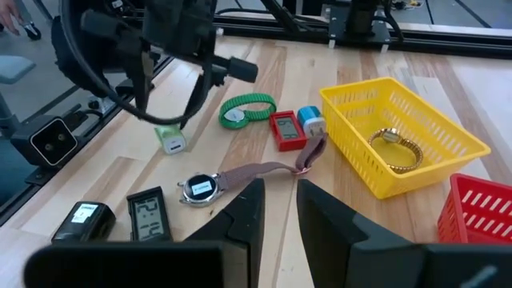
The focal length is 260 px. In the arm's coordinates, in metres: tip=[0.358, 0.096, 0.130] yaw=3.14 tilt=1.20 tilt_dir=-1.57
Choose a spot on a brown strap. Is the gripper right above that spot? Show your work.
Brown strap: at (242, 174)
Going straight down, the gripper lands: below the picture
Gap right in the picture ≈ -0.026 m
Gap up in the picture ≈ 0.122 m
Picture right, in the arm's axes = (cos(yaw), sin(yaw)) = (cos(3.14), sin(3.14)) = (-1.000, 0.002)
Picture up, in the arm's axes = (-sin(yaw), cos(yaw)) = (-0.002, -1.000)
Move = gap right · picture right + gap up · picture up = -0.026 · (-1.000, 0.002) + 0.122 · (-0.002, -1.000) = (0.026, -0.122) m
Target = tip + move = (0.358, 0.096) + (0.026, -0.122) = (0.384, -0.026) m
Length of the move = √(0.026² + (-0.122)²) = 0.125 m
Lined up (within 0.02 m)? 0.125 ≥ 0.02, so no
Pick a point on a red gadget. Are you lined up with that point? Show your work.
Red gadget: at (286, 130)
Going straight down, the gripper lands: below the picture
Gap right in the picture ≈ 0.029 m
Gap up in the picture ≈ 0.199 m
Picture right, in the arm's axes = (cos(yaw), sin(yaw)) = (cos(3.14), sin(3.14)) = (-1.000, 0.002)
Picture up, in the arm's axes = (-sin(yaw), cos(yaw)) = (-0.002, -1.000)
Move = gap right · picture right + gap up · picture up = 0.029 · (-1.000, 0.002) + 0.199 · (-0.002, -1.000) = (-0.029, -0.199) m
Target = tip + move = (0.358, 0.096) + (-0.029, -0.199) = (0.329, -0.103) m
Length of the move = √((-0.029)² + (-0.199)²) = 0.201 m
Lined up (within 0.02 m)? 0.201 ≥ 0.02, so no
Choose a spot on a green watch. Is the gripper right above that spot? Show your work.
Green watch: at (235, 117)
Going straight down, the gripper lands: below the picture
Gap right in the picture ≈ -0.040 m
Gap up in the picture ≈ 0.227 m
Picture right, in the arm's axes = (cos(yaw), sin(yaw)) = (cos(3.14), sin(3.14)) = (-1.000, 0.002)
Picture up, in the arm's axes = (-sin(yaw), cos(yaw)) = (-0.002, -1.000)
Move = gap right · picture right + gap up · picture up = -0.040 · (-1.000, 0.002) + 0.227 · (-0.002, -1.000) = (0.040, -0.227) m
Target = tip + move = (0.358, 0.096) + (0.040, -0.227) = (0.398, -0.131) m
Length of the move = √(0.040² + (-0.227)²) = 0.230 m
Lined up (within 0.02 m)? 0.230 ≥ 0.02, so no
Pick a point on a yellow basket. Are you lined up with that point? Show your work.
Yellow basket: at (370, 105)
Going straight down, the gripper lands: below the picture
Gap right in the picture ≈ 0.148 m
Gap up in the picture ≈ 0.236 m
Picture right, in the arm's axes = (cos(yaw), sin(yaw)) = (cos(3.14), sin(3.14)) = (-1.000, 0.002)
Picture up, in the arm's axes = (-sin(yaw), cos(yaw)) = (-0.002, -1.000)
Move = gap right · picture right + gap up · picture up = 0.148 · (-1.000, 0.002) + 0.236 · (-0.002, -1.000) = (-0.148, -0.236) m
Target = tip + move = (0.358, 0.096) + (-0.148, -0.236) = (0.210, -0.140) m
Length of the move = √((-0.148)² + (-0.236)²) = 0.279 m
Lined up (within 0.02 m)? 0.279 ≥ 0.02, so no
